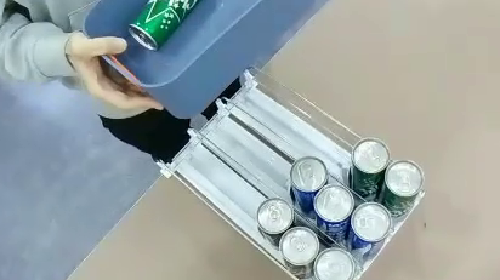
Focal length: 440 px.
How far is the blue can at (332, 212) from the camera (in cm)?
56.6
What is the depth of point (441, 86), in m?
0.726
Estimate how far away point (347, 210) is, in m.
0.543
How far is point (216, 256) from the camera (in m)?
0.705
